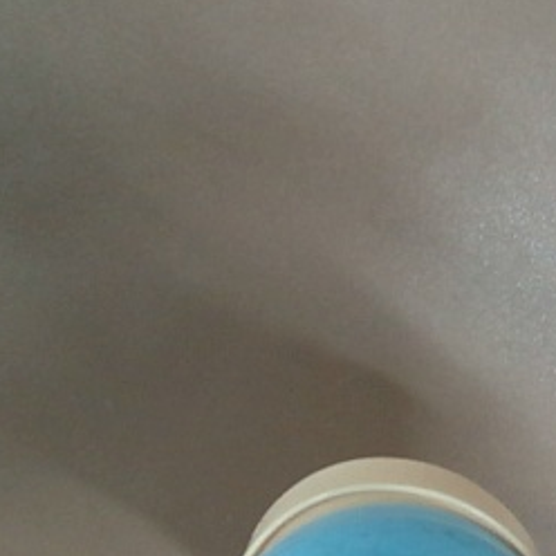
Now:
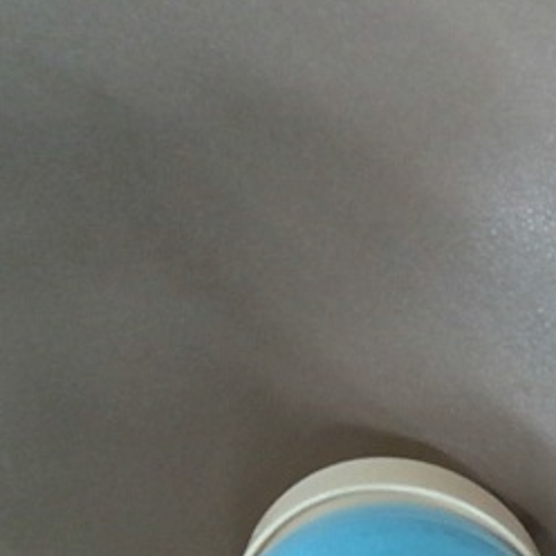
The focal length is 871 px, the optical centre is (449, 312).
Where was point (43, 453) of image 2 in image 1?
[136, 399]
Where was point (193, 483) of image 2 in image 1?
[252, 420]
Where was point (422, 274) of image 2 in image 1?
[427, 257]
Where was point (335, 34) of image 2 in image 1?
[359, 74]
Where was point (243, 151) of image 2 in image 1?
[289, 164]
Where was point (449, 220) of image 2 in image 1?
[448, 216]
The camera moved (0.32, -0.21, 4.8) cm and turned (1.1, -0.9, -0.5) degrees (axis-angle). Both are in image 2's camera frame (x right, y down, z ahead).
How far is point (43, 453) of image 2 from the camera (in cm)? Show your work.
Match in image 1: (136, 399)
Lens distortion: small
With the camera's turn undone = (136, 399) rotated by (-1.1, 0.9, 0.5) degrees = (150, 413)
Parallax in x = 150 − 43 = 107 px
Pixels from centre = 150 − 449 = -299 px
Depth = (focal length × move right − pixels from centre × move ahead) ÷ parallax = (871 × 0.32 − (-299) × 4.8) ÷ 107 = (278.72 − (-1435.2)) ÷ 107 = 1713.92 ÷ 107 = 16.0 cm
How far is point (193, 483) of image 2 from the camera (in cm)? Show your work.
Match in image 1: (252, 420)
Lens distortion: small
With the camera's turn undone = (252, 420) rotated by (-1.1, 0.9, 0.5) degrees = (265, 435)
Parallax in x = 265 − 193 = 72 px
Pixels from centre = 265 − 449 = -184 px
Depth = (focal length × move right − pixels from centre × move ahead) ÷ parallax = (871 × 0.32 − (-184) × 4.8) ÷ 72 = (278.72 − (-883.2)) ÷ 72 = 1161.92 ÷ 72 = 16.1 cm
